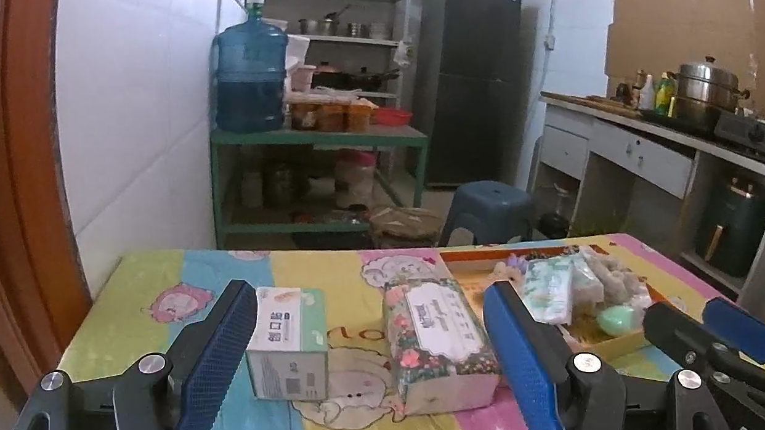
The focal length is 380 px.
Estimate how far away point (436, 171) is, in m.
2.559
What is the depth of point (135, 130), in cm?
57.2
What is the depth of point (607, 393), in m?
0.061
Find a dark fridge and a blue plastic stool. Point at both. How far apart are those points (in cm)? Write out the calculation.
Dark fridge: pixel (467, 89), depth ≈ 240.2 cm
Blue plastic stool: pixel (494, 211), depth ≈ 127.4 cm
Difference across the image ≈ 74.3 cm
Depth difference = 240.2 - 127.4 = 112.8 cm
Total distance = sqrt(difference across the image^2 + depth difference^2) = sqrt(74.3^2 + 112.8^2) = 135.1 cm
